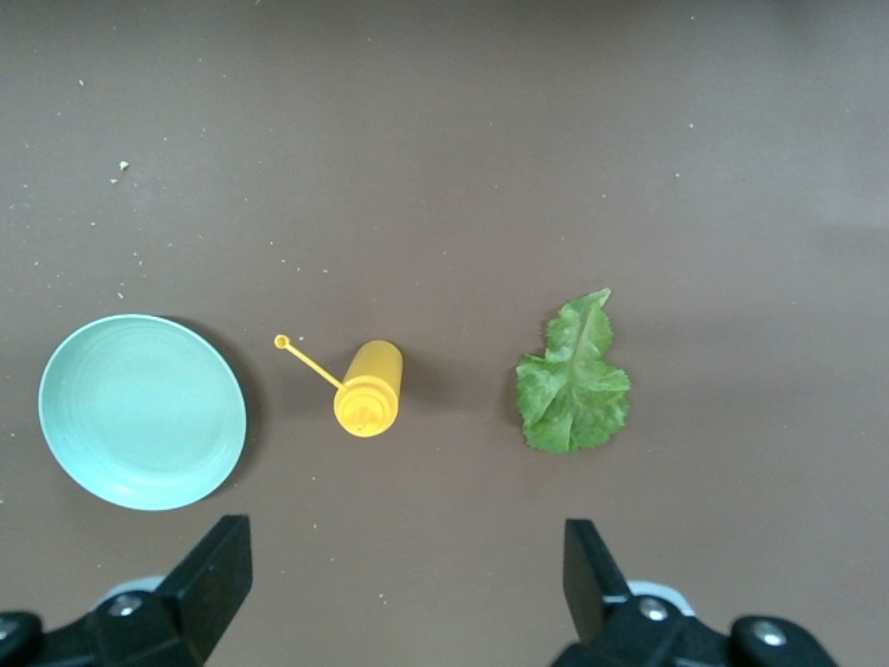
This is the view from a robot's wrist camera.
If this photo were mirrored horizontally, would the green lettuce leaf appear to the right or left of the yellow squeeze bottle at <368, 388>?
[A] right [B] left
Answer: B
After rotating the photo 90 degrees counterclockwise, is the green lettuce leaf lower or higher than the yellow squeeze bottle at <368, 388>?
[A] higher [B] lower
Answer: A
